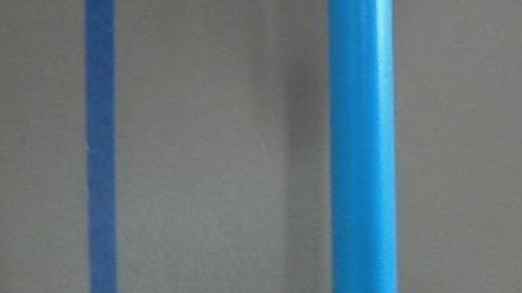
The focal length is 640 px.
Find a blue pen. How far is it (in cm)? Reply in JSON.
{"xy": [364, 136], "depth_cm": 14.5}
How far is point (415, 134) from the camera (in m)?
0.261
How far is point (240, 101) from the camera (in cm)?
24.3
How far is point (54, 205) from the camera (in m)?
0.234
